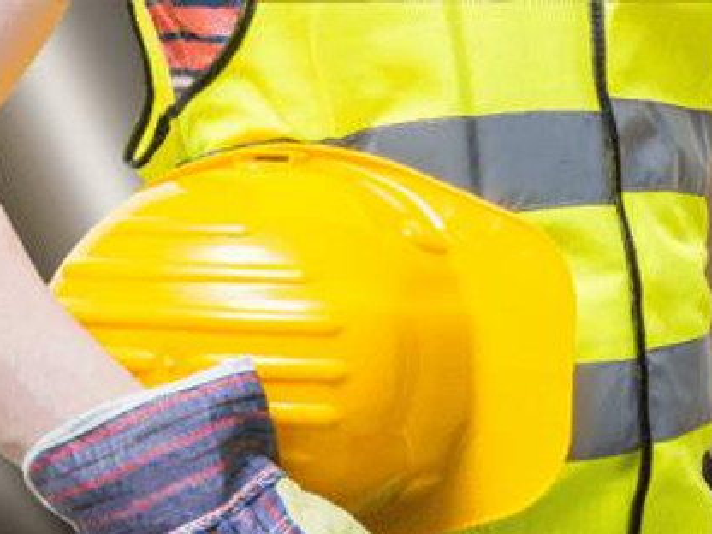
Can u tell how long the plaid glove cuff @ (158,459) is 12 centimetres
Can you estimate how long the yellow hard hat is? 27 centimetres
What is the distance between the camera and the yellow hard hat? 144 centimetres
